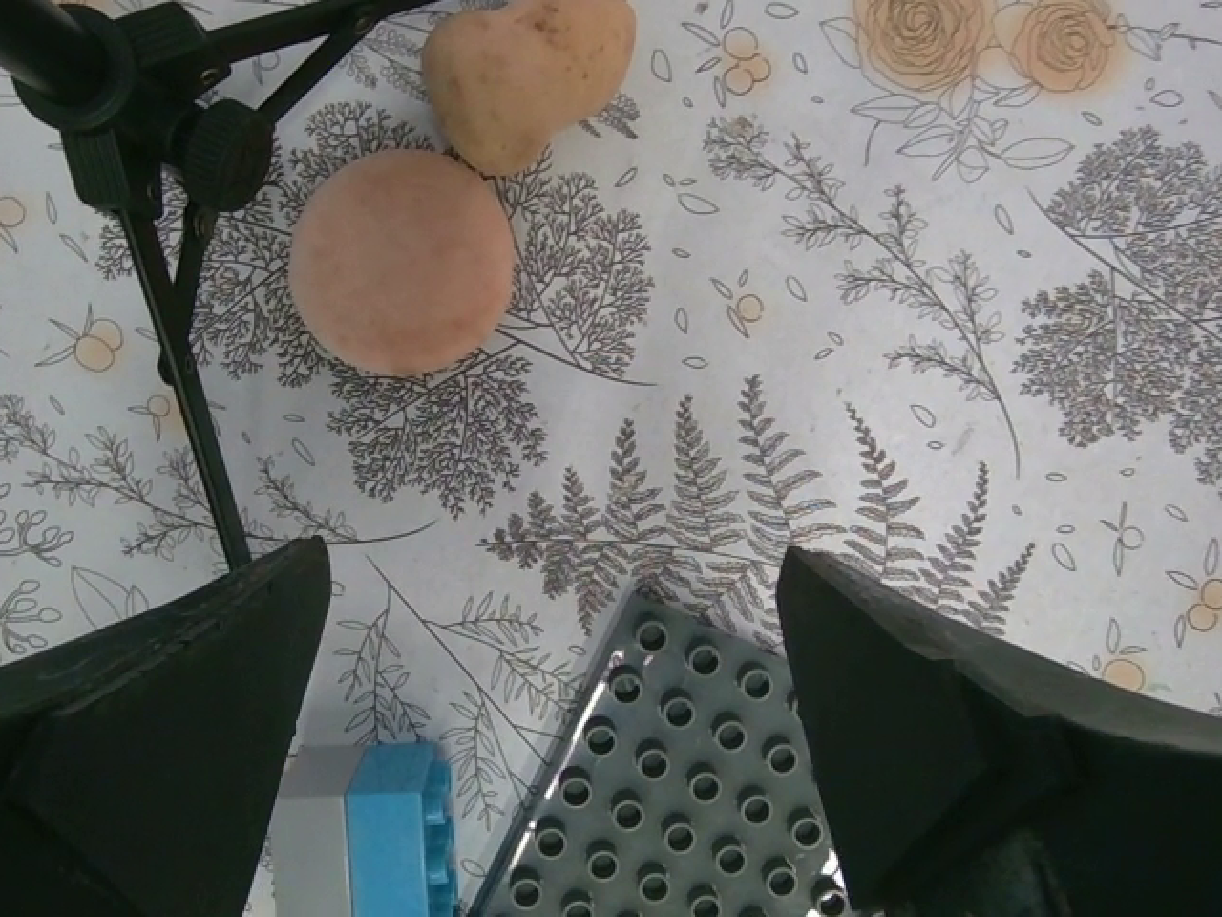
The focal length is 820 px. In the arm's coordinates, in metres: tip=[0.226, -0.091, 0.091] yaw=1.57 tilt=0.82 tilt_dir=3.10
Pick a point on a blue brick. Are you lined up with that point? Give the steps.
Blue brick: pixel (401, 826)
Spot straight below the gripper: (536, 519)
Gap right in the picture ≈ -0.034 m
Gap up in the picture ≈ -0.074 m
Picture right, in the arm's axes = (cos(yaw), sin(yaw)) = (cos(1.57), sin(1.57)) = (0.001, 1.000)
Picture up, in the arm's axes = (-sin(yaw), cos(yaw)) = (-1.000, 0.001)
Move = gap right × picture right + gap up × picture up = -0.034 × (0.001, 1.000) + (-0.074) × (-1.000, 0.001) = (0.074, -0.034) m
Goal = tip + move = (0.226, -0.091) + (0.074, -0.034) = (0.300, -0.125) m
Distance to move = √(0.074² + (-0.034)²) = 0.081 m
Lined up (within 0.02 m)? 0.081 ≥ 0.02, so no
